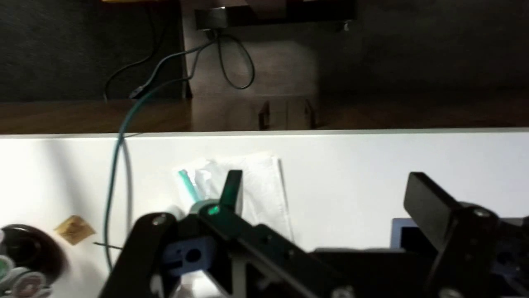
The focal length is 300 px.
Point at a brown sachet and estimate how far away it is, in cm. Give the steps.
Pixel: (71, 230)
Endpoints: (64, 219), (83, 240)
Size in the image = √((83 - 64)² + (240 - 219)²) = 28 px
Real size ≈ 5.4 cm
Distance = focal length · real size / size in the image = 300 · 5.4 / 28 = 57.9 cm
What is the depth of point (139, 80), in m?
1.347
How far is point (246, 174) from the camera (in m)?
0.535
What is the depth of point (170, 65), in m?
1.331
